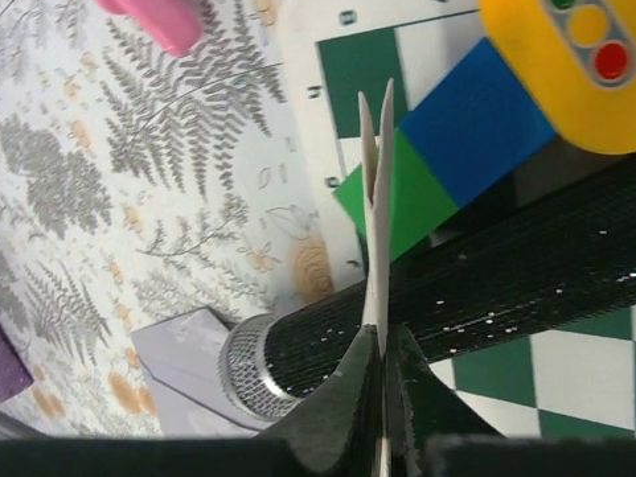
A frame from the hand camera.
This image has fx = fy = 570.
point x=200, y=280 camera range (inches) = 13.5
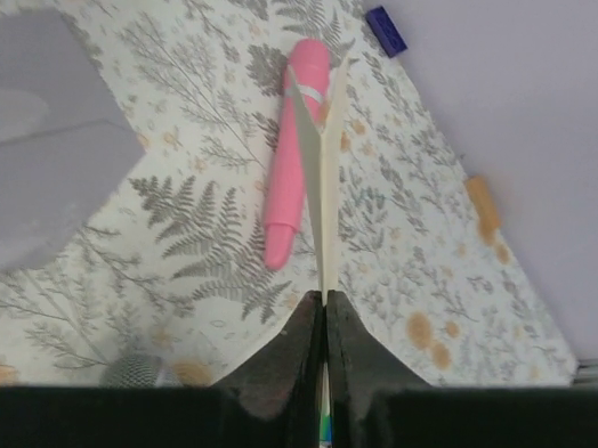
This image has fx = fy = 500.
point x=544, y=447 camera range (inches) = 1.2
